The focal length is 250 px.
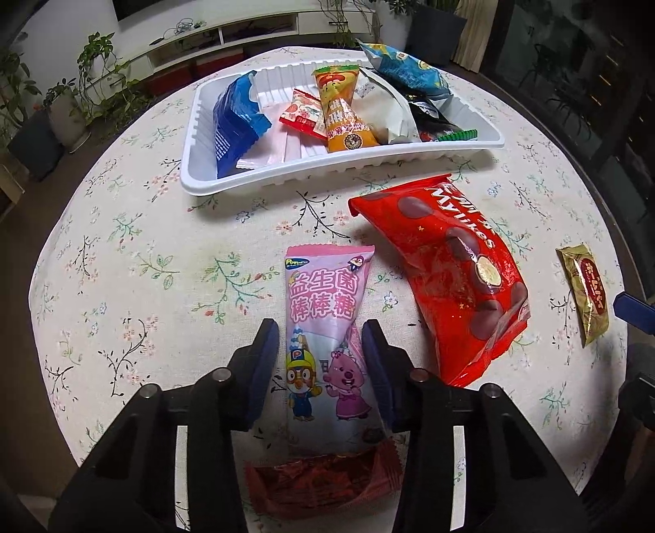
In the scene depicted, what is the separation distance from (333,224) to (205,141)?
14.2 cm

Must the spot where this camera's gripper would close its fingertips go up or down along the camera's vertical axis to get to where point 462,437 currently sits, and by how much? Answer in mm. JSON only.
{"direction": "down", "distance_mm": 71}

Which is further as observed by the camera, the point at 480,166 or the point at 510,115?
the point at 510,115

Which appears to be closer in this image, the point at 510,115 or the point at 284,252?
the point at 284,252

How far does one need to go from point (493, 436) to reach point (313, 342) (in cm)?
8.4

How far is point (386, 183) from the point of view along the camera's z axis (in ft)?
0.63

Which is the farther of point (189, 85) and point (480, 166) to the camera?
point (189, 85)

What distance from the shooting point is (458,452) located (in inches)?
4.03

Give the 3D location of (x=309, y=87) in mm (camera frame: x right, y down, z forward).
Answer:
(-14, -224, 268)

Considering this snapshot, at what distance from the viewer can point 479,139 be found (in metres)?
0.20

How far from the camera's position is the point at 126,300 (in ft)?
0.47

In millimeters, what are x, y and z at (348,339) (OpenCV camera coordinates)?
(13, 35, 111)

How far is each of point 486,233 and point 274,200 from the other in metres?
0.14

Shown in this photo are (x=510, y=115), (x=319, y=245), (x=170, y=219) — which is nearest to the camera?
(x=319, y=245)

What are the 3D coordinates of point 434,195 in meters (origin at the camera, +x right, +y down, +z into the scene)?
(0.063, -0.037, 0.126)

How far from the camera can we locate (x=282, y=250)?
0.16m

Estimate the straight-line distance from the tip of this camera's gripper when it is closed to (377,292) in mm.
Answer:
44

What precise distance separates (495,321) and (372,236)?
0.325 feet

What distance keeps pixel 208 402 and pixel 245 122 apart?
184mm

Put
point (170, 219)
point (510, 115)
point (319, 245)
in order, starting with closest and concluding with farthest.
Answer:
point (319, 245) < point (170, 219) < point (510, 115)

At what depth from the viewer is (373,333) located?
10.4 centimetres

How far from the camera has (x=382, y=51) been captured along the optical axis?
0.19 m

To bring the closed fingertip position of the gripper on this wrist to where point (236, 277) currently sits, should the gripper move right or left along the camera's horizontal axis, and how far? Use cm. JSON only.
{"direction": "left", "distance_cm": 5.3}

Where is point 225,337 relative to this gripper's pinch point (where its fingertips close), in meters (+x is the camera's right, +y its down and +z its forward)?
(-0.056, 0.009, 0.007)

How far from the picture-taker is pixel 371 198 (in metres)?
0.13

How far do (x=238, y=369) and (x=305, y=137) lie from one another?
0.20 meters

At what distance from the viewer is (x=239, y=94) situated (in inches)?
7.58
